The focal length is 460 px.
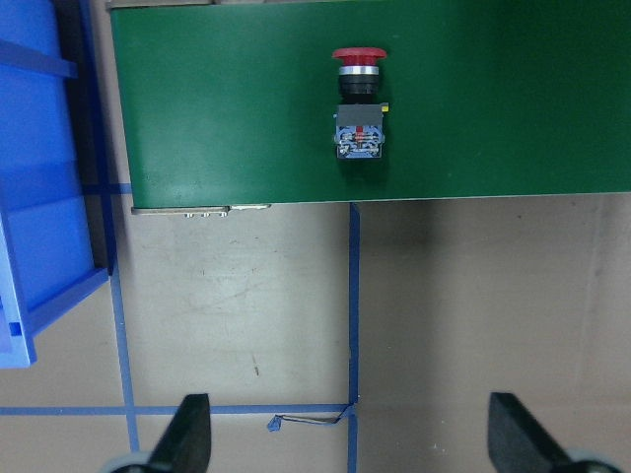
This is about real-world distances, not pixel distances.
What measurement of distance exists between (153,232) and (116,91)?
133 mm

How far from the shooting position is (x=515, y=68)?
0.350m

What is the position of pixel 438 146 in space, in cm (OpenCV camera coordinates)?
(9.5, -7.3, 36.2)

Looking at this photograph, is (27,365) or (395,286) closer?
(27,365)

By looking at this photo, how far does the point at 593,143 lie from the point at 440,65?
0.450 ft

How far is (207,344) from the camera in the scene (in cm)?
47.3

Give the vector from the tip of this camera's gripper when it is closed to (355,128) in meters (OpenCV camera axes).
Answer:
(0.015, -0.140, 0.182)

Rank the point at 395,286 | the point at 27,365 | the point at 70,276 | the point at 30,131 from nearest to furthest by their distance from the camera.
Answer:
1. the point at 27,365
2. the point at 30,131
3. the point at 70,276
4. the point at 395,286

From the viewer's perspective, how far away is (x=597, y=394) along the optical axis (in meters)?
0.489

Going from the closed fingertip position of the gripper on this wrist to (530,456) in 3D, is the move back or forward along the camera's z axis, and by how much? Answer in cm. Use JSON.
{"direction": "back", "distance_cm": 4.4}

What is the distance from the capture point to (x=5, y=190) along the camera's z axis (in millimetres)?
319

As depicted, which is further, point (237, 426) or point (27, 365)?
point (237, 426)

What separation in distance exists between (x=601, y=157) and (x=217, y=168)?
30.6 centimetres

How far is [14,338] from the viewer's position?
323 mm

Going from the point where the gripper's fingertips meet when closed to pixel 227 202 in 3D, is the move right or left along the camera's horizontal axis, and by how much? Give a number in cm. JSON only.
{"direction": "left", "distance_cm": 8.6}

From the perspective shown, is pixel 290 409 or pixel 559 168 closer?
pixel 559 168

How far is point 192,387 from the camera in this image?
19.07 inches

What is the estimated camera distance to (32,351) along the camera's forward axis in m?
0.328

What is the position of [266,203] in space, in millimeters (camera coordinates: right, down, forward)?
(-42, -28, 371)

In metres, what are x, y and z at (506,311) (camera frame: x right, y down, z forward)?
(0.192, 0.075, 0.467)

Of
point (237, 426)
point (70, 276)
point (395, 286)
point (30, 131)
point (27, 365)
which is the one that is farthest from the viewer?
point (237, 426)

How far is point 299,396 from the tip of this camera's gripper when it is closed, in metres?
0.347

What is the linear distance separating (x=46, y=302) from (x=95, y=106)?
0.596 ft

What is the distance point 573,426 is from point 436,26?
1.440ft

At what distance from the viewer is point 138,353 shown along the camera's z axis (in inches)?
18.71

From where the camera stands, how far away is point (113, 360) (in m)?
0.477

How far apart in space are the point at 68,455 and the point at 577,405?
1.831 feet
